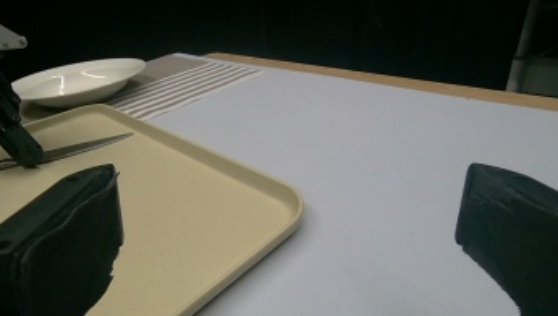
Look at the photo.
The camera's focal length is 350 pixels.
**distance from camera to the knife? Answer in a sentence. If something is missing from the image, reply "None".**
The estimated depth of the knife from the camera is 0.363 m.

